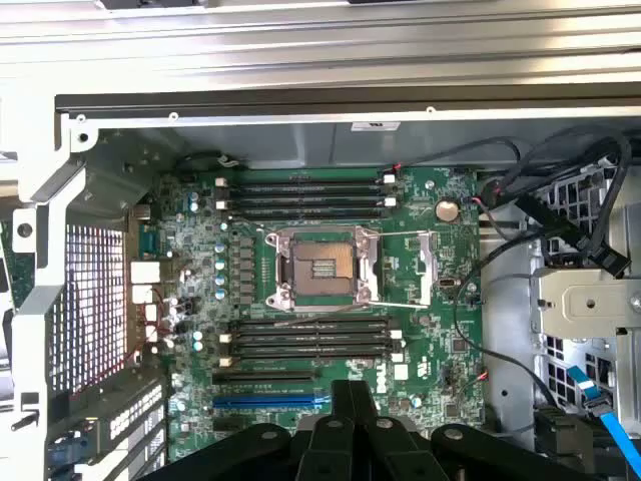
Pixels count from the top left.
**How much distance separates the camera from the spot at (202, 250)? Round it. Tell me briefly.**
Depth: 14 inches.

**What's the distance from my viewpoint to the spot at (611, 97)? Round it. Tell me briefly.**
8 inches or so.

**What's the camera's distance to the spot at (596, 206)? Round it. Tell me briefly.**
It's 12 inches away.

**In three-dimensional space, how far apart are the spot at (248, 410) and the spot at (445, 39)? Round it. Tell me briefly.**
About 16 inches.

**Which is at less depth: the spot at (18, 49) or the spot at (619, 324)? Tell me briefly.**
The spot at (619, 324), by the look of it.

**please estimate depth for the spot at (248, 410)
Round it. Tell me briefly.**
14 inches, roughly.

